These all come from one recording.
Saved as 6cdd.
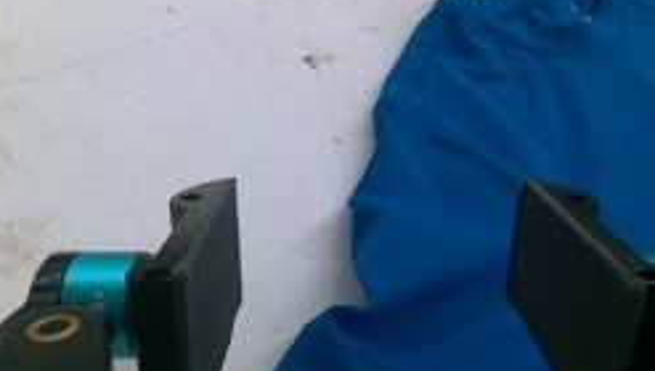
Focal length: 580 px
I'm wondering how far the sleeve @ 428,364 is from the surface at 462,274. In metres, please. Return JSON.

{"value_m": 0.029}

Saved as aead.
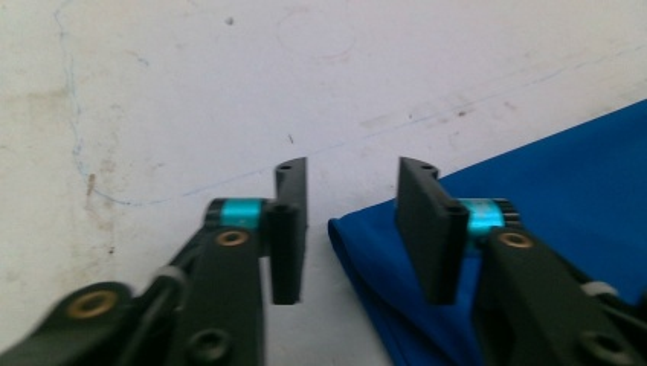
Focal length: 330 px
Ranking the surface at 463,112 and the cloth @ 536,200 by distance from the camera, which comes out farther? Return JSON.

{"value": "surface at 463,112"}

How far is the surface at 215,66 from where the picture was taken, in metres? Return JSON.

{"value_m": 0.184}

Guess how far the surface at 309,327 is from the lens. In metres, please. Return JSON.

{"value_m": 0.115}

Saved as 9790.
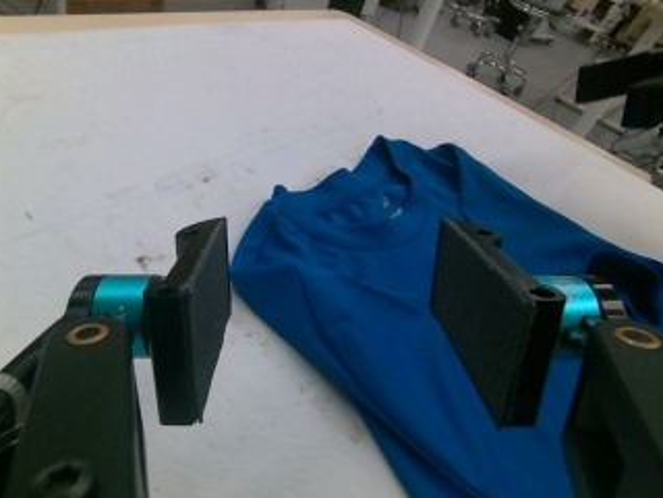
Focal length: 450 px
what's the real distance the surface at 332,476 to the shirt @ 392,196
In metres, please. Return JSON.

{"value_m": 0.191}

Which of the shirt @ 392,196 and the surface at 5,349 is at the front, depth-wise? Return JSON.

{"value": "surface at 5,349"}

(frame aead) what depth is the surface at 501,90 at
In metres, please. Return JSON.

{"value_m": 0.198}

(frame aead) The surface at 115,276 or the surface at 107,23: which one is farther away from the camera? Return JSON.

{"value": "surface at 107,23"}

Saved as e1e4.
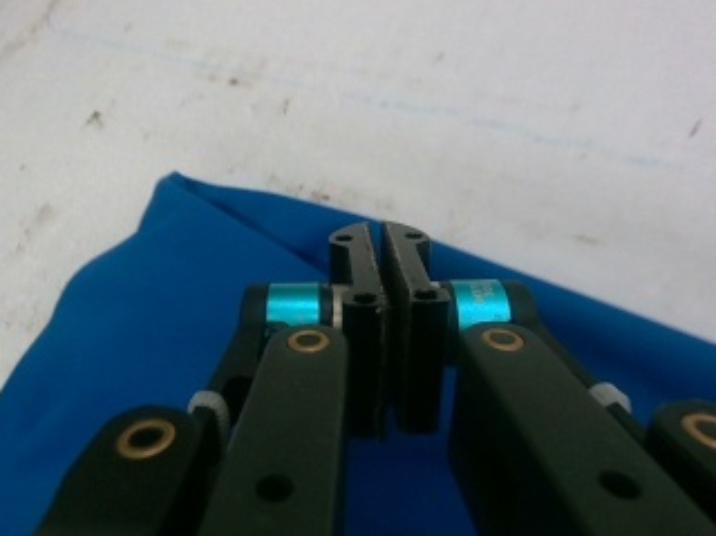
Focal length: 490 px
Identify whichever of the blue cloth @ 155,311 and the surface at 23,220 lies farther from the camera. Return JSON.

{"value": "surface at 23,220"}

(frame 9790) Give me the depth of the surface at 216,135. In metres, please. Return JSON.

{"value_m": 0.303}

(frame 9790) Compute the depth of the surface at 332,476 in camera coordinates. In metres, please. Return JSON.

{"value_m": 0.159}

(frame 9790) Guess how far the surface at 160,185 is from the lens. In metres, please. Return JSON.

{"value_m": 0.243}

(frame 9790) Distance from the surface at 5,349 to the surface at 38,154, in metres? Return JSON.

{"value_m": 0.126}

